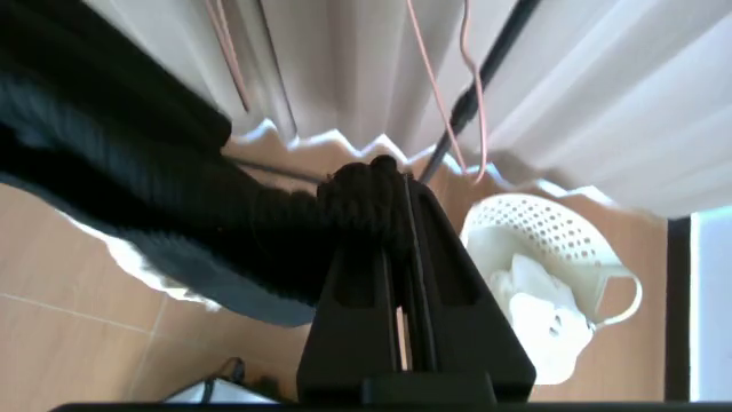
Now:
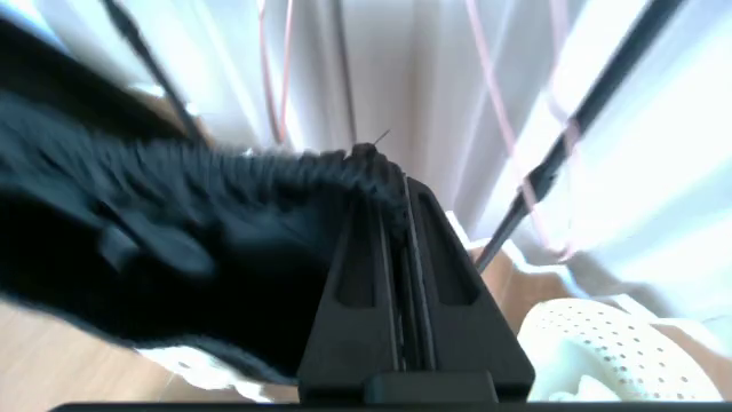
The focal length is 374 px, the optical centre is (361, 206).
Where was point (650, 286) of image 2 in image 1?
[559, 167]
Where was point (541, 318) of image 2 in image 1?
[478, 215]
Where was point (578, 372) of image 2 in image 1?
[510, 252]
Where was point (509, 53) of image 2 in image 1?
out of view
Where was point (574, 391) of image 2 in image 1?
[508, 268]
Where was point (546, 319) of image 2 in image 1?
[481, 215]
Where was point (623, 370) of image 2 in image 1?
[544, 243]
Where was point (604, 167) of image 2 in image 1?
[517, 74]
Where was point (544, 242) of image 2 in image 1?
[472, 147]
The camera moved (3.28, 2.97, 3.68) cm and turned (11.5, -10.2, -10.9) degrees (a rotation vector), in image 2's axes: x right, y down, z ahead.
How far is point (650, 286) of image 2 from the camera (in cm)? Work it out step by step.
Same point in image 1: (559, 167)
Lens distortion: small
Without the rotation = (559, 167) rotated by (-11.5, 10.2, 10.9) degrees = (654, 292)
Disparity in y = 292 - 286 = 6 px, too small to triangulate
Depth ≈ 100.2 cm
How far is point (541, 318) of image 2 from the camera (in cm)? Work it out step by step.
Same point in image 1: (478, 215)
Lens distortion: small
Without the rotation = (478, 215) rotated by (-11.5, 10.2, 10.9) degrees = (550, 327)
Disparity in x = 550 - 541 = 9 px, too small to triangulate
Depth ≈ 91.5 cm
